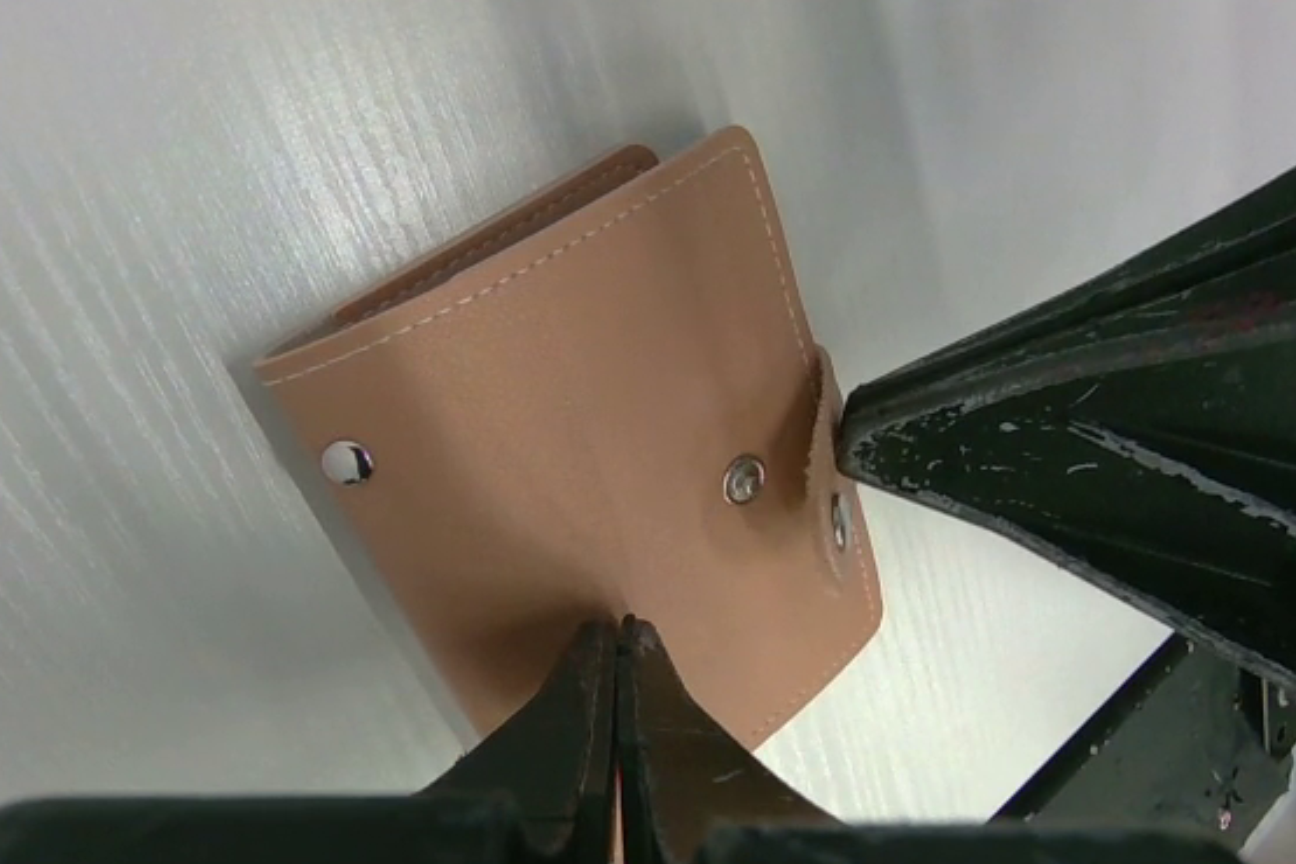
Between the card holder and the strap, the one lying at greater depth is the strap.
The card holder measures 8cm across.
